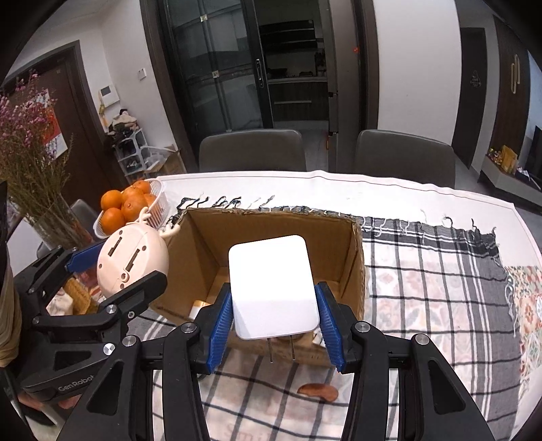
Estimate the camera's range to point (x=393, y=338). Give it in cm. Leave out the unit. 7.1
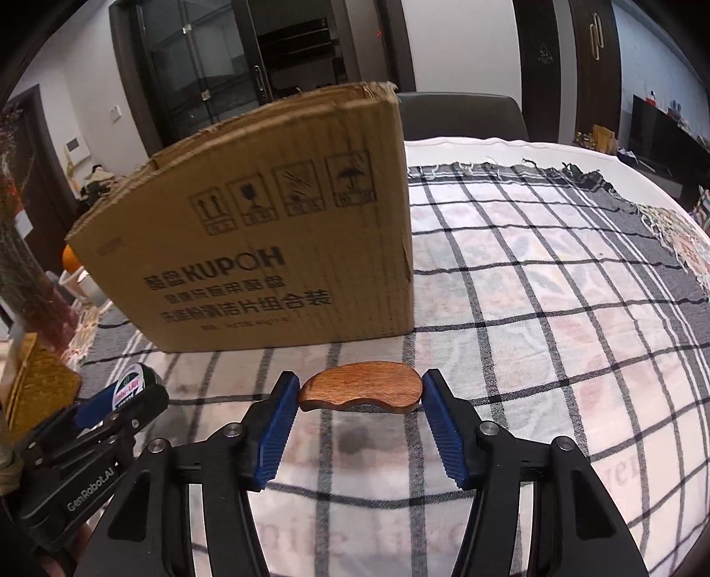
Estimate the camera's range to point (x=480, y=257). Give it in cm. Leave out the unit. 23.0
